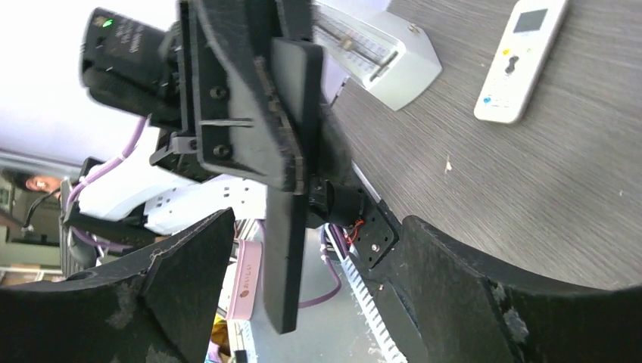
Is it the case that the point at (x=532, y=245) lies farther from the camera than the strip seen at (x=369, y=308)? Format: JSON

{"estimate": false}

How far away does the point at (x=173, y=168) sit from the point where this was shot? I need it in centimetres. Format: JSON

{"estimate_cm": 31.7}

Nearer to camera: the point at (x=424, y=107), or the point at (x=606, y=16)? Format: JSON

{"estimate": "point at (x=606, y=16)"}

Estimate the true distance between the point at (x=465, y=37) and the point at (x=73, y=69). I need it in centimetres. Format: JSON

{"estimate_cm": 61.3}

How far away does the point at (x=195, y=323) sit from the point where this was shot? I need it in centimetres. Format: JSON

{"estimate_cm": 10.6}

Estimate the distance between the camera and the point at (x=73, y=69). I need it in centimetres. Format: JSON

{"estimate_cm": 54.1}

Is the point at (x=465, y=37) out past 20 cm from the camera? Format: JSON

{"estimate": true}

